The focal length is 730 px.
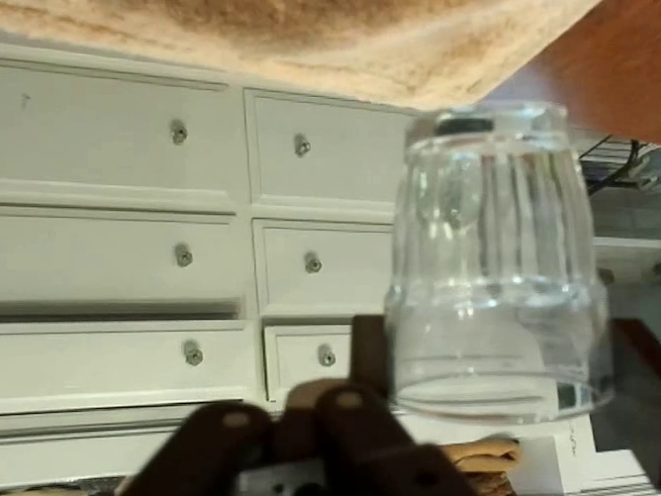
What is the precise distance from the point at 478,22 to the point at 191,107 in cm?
127.9

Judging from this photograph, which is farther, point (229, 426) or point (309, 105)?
point (309, 105)

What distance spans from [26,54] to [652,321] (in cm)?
157.7

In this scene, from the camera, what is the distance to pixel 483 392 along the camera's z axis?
0.137m

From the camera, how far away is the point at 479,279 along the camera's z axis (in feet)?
0.462

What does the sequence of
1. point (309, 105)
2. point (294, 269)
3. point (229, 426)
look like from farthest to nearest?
point (309, 105), point (294, 269), point (229, 426)

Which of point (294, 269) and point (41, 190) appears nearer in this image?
point (41, 190)

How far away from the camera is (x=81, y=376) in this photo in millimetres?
1191

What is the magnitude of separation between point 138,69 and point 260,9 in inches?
51.31

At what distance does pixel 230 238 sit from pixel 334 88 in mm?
1138

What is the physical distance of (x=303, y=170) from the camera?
149.4cm

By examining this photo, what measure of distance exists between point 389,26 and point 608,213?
1.807 meters

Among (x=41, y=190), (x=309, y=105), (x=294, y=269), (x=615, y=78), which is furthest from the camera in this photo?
(x=309, y=105)

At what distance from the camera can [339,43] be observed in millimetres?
224

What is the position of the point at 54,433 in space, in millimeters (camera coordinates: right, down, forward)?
(-448, 303, 1191)

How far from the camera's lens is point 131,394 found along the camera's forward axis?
1205 mm

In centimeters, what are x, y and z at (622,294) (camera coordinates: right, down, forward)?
(77.3, 12.3, 188.5)

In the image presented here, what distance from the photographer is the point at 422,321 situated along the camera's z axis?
0.467 ft

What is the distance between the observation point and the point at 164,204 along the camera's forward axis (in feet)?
4.480

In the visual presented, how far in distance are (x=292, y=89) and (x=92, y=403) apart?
0.750 meters

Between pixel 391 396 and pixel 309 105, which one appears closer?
pixel 391 396

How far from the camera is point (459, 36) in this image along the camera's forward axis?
23.5 centimetres

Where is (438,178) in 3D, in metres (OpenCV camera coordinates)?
(0.022, -0.014, 0.150)
